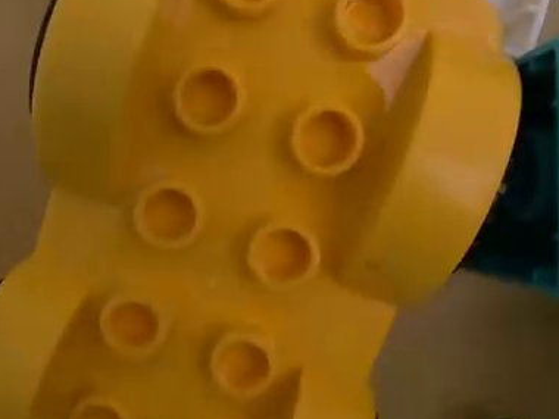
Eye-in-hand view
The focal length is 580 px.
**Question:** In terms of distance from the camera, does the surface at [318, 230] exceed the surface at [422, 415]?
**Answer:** No.

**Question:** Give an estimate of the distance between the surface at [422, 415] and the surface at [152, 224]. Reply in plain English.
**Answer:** The distance of the surface at [422, 415] from the surface at [152, 224] is about 66 millimetres.

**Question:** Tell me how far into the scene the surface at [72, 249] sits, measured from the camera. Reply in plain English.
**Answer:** By my estimate, the surface at [72, 249] is 69 millimetres from the camera.

